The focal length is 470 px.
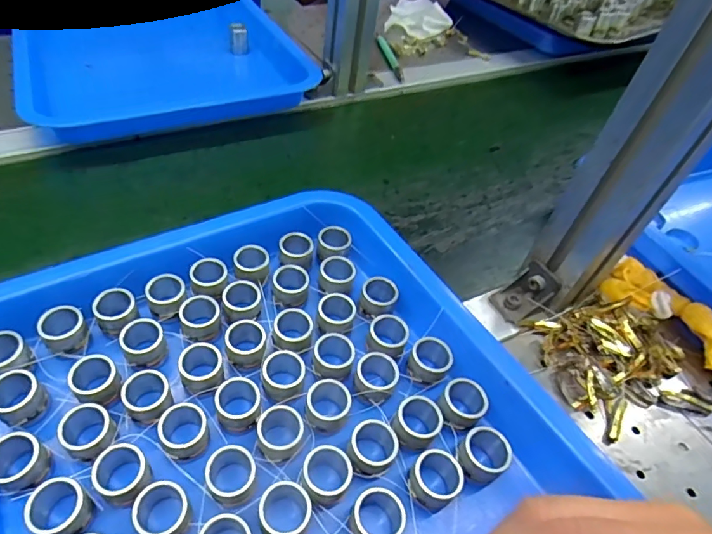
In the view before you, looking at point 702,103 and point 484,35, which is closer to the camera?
point 702,103

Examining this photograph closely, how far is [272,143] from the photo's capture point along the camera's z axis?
47.2 cm

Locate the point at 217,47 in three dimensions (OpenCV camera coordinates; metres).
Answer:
(-0.182, -0.288, 0.596)

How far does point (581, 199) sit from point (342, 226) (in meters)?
0.159

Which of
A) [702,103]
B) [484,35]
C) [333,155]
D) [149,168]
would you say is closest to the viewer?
[702,103]

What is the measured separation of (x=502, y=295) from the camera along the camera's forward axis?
0.360 m

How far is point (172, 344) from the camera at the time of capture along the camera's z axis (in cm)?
28.4

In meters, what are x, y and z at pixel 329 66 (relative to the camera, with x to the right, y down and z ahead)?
(-0.031, -0.226, 0.523)

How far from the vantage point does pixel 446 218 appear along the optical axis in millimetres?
427

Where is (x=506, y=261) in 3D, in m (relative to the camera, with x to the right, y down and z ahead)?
(0.126, -0.005, 0.406)

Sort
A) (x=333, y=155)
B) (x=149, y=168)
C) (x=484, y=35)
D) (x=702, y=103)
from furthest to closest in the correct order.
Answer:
(x=484, y=35), (x=333, y=155), (x=149, y=168), (x=702, y=103)

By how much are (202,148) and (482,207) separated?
0.276 m

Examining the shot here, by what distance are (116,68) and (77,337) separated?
1.295 ft

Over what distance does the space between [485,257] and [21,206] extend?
388mm

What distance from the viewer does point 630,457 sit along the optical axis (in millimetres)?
296

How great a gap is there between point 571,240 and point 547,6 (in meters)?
0.504

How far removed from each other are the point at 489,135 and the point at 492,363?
1.094ft

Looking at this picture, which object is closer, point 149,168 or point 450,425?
point 450,425

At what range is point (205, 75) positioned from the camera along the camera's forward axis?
0.546m

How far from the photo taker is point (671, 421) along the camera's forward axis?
0.317m

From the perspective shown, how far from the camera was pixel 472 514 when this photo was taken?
0.255 m

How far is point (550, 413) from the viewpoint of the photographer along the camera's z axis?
266 millimetres

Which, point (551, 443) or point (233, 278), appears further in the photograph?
point (233, 278)
